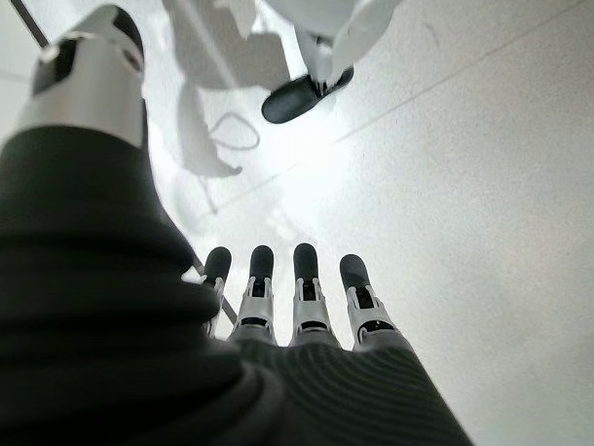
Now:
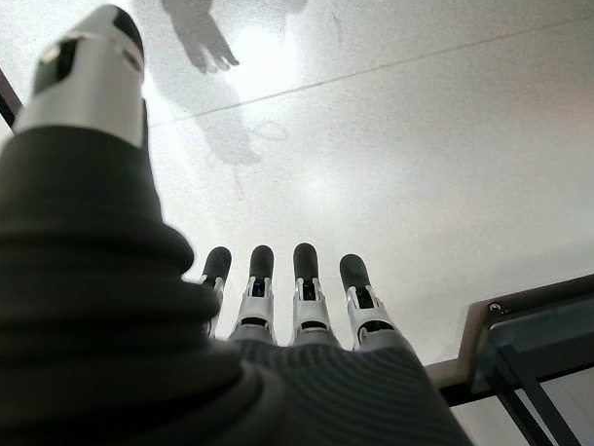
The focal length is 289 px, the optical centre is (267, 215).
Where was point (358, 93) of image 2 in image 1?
[470, 87]
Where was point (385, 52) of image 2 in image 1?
[486, 39]
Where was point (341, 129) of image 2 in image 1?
[461, 128]
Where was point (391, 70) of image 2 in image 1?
[499, 55]
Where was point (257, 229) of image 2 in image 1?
[391, 269]
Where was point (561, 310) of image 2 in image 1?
out of view
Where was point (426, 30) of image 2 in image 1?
[521, 8]
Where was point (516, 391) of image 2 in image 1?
out of view
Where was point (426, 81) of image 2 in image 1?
[538, 55]
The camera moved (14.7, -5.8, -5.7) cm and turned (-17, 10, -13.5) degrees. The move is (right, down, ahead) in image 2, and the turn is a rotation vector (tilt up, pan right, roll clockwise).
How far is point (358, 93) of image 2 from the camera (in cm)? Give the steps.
Same point in image 1: (470, 87)
Lens distortion: small
With the camera's turn undone = (470, 87) rotated by (17, -10, 13.5) degrees = (461, 42)
Parallax in x = 461 − 358 = 103 px
Pixels from centre = 461 − 267 = 194 px
Depth = (focal length × move right − pixels from centre × move ahead) ÷ parallax = (289 × 14.7 − 194 × (-5.7)) ÷ 103 = (4248.3 − (-1105.8)) ÷ 103 = 5354.1 ÷ 103 = 52.0 cm
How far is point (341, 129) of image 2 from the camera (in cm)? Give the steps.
Same point in image 1: (461, 128)
Lens distortion: small
With the camera's turn undone = (461, 128) rotated by (17, -10, 13.5) degrees = (436, 84)
Parallax in x = 436 − 341 = 95 px
Pixels from centre = 436 − 267 = 169 px
Depth = (focal length × move right − pixels from centre × move ahead) ÷ parallax = (289 × 14.7 − 169 × (-5.7)) ÷ 95 = (4248.3 − (-963.3)) ÷ 95 = 5211.6 ÷ 95 = 54.9 cm
